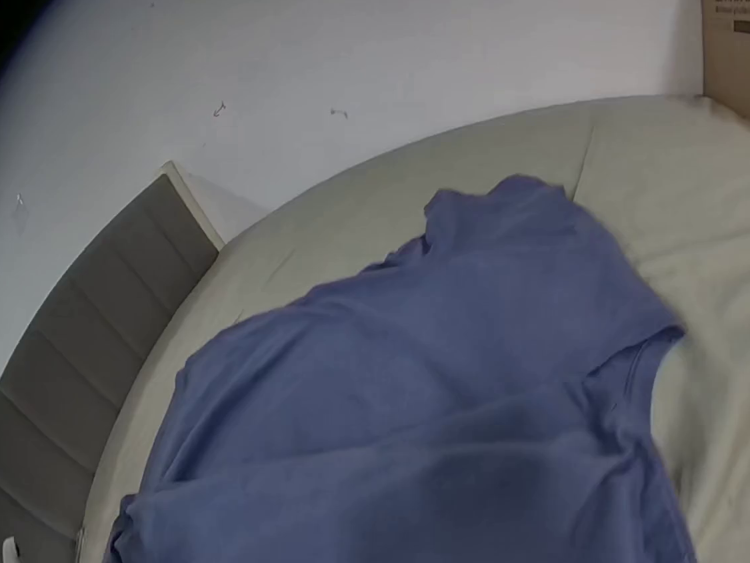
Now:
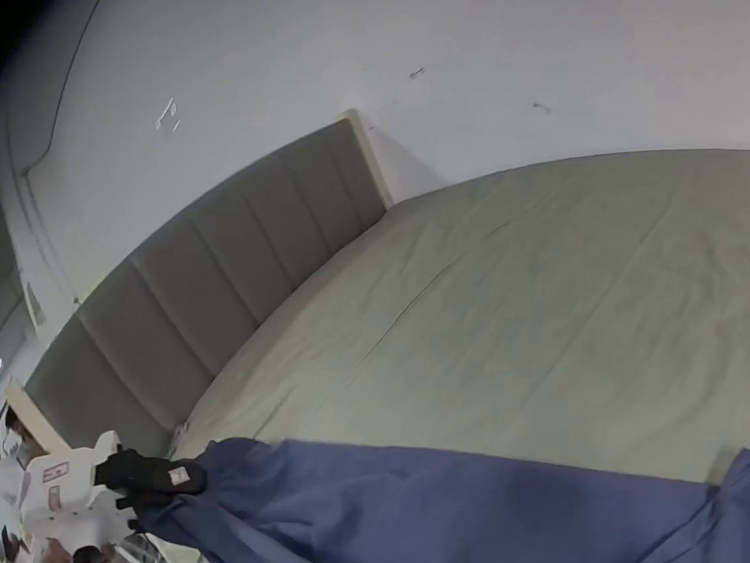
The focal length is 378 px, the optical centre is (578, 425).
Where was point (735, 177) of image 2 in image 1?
[525, 139]
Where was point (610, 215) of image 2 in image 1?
[378, 220]
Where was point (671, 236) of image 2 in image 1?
[422, 231]
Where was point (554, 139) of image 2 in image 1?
[358, 141]
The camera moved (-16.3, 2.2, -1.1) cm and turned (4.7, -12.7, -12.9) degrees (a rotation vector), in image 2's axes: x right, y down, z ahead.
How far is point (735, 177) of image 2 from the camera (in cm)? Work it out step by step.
Match in image 1: (525, 139)
Lens distortion: too large to triangulate
Depth by eye ≈ 59.1 cm
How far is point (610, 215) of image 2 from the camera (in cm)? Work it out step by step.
Match in image 1: (378, 220)
Lens distortion: too large to triangulate
Depth by eye ≈ 52.7 cm
